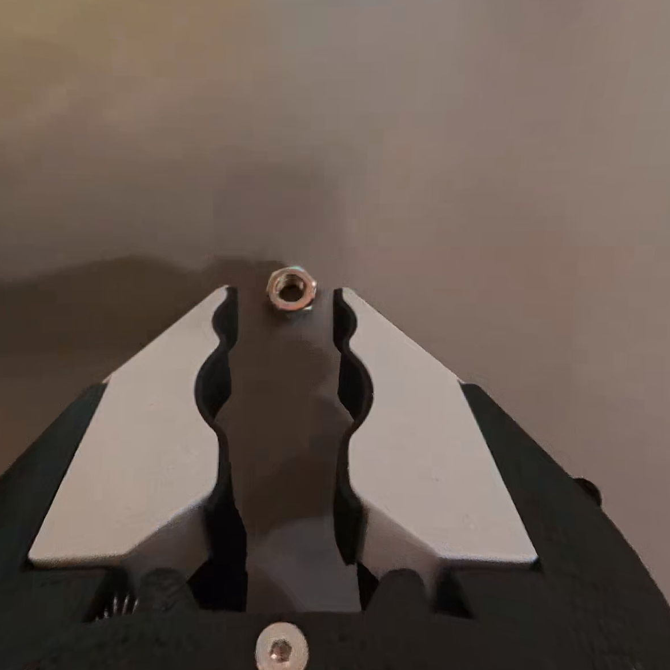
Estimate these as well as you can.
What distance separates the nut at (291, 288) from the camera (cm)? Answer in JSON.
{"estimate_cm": 17}
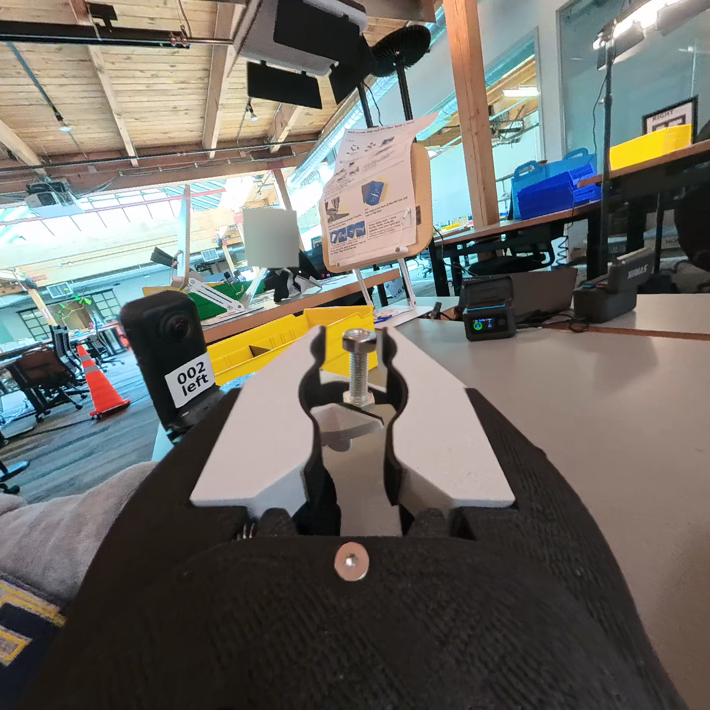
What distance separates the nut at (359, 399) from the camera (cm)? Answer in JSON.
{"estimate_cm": 16}
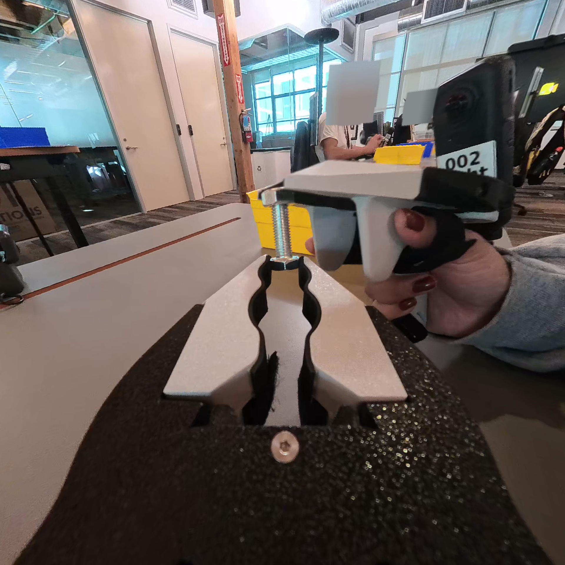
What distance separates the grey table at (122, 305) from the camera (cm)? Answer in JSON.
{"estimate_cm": 31}
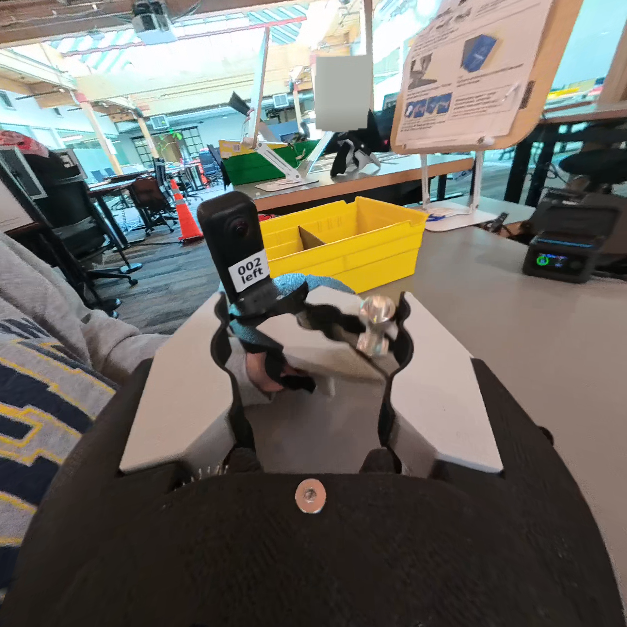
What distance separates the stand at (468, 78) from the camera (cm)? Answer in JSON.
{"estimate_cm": 53}
